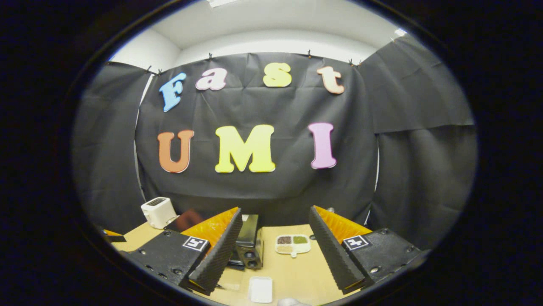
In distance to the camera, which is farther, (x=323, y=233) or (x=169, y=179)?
(x=169, y=179)

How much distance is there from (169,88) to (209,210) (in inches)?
38.88

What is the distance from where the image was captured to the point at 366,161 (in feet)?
2.287

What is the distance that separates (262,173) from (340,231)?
0.635 m

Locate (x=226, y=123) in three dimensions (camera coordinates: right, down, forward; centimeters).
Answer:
(-25.3, -20.5, 70.6)

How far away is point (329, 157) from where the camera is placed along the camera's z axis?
0.703 meters

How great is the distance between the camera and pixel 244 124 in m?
0.712

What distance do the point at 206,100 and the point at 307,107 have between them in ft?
1.958

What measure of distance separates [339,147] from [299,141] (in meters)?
0.243

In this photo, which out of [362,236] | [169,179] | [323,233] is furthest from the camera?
[169,179]

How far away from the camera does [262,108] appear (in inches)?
28.05

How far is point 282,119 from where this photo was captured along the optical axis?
28.50 inches

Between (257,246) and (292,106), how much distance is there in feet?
2.488

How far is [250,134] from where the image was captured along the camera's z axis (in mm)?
712

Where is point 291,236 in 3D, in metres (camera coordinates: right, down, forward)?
(0.092, 0.427, 0.527)

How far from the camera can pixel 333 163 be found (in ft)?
2.307

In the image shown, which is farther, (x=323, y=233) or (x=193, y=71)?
(x=193, y=71)

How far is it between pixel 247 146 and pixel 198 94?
1.648ft

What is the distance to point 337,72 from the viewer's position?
711 mm

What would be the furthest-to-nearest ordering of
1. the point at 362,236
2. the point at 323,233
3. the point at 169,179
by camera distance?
the point at 169,179 → the point at 323,233 → the point at 362,236

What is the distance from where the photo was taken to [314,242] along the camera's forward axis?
1.549 feet

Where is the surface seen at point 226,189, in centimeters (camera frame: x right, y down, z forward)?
(-24.8, 20.8, 69.0)

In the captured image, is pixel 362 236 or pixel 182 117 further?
pixel 182 117
